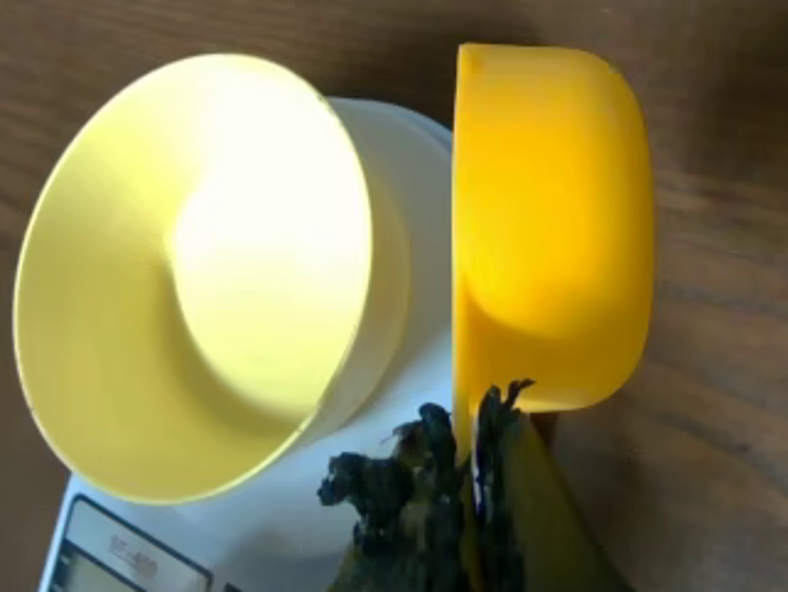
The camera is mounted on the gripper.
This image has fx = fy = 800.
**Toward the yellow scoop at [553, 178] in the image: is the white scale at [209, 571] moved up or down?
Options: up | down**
up

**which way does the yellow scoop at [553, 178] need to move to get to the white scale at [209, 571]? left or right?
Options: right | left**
left

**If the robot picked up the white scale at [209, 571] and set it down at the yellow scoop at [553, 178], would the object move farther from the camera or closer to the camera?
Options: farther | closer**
closer

